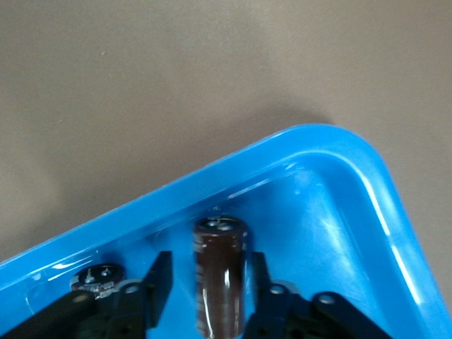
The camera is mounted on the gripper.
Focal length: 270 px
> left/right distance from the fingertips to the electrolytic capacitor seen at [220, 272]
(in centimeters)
0.7 to the right
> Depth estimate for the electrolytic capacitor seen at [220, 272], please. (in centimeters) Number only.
13.1
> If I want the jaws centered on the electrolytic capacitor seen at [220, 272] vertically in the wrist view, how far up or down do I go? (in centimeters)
1.7 up
